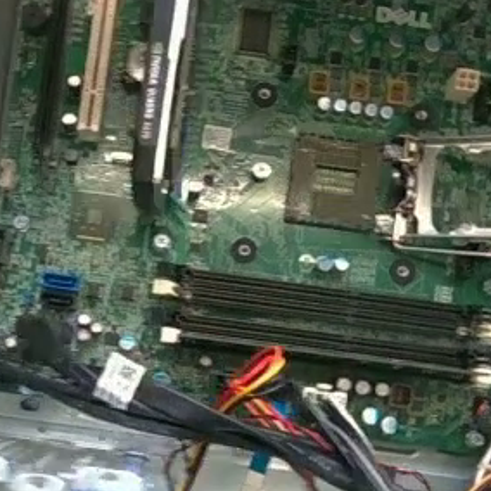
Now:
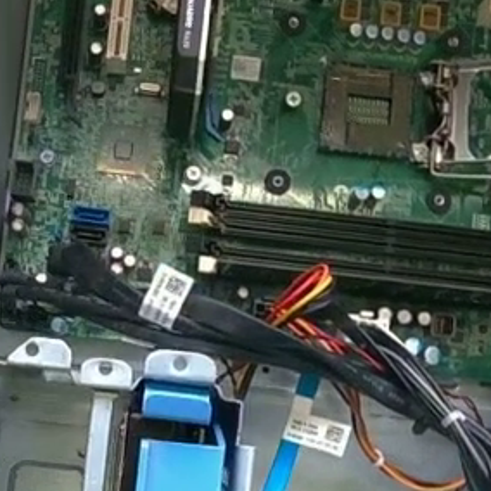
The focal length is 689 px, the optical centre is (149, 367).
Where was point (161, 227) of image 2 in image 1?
[130, 293]
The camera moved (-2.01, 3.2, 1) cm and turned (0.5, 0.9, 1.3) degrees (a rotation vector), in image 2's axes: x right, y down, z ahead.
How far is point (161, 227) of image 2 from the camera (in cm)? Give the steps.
In image 1: (130, 293)
Lens distortion: small
With the camera's turn undone = (130, 293) rotated by (-0.5, -0.9, -1.3) degrees = (118, 300)
Disparity in y = 300 − 227 = 73 px
Pixels from centre = 300 − 367 = -67 px
Depth = (focal length × move down − pixels from centre × move ahead) ÷ disparity = (689 × 3.2 − (-67) × 1) ÷ 73 = (2204.8 − (-67)) ÷ 73 = 2271.8 ÷ 73 = 31.1 cm
